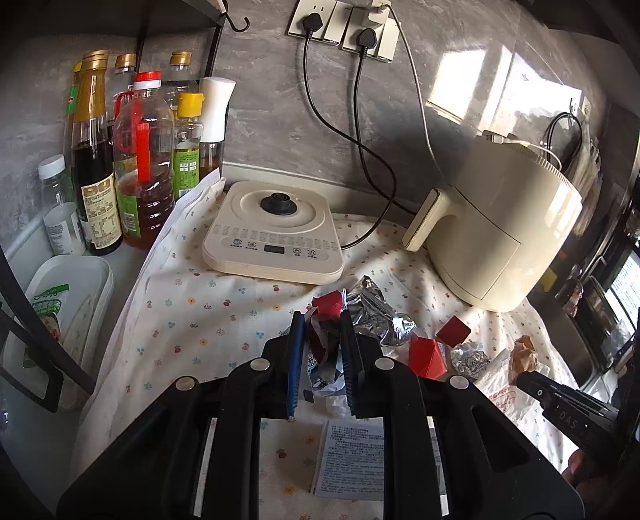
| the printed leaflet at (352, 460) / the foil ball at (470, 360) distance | 16.9cm |
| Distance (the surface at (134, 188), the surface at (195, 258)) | 11.5cm |
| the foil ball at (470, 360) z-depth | 21.3cm |
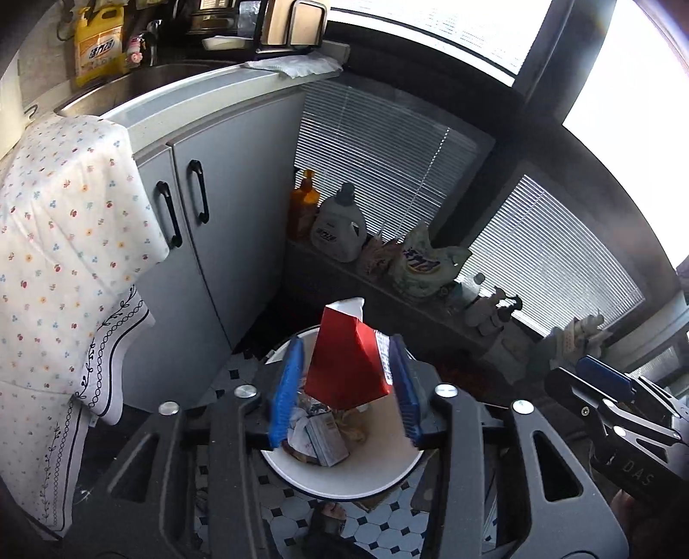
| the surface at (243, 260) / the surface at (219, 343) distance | 28.9cm |
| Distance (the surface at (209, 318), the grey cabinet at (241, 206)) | 29.5cm |
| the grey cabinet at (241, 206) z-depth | 49.2cm |
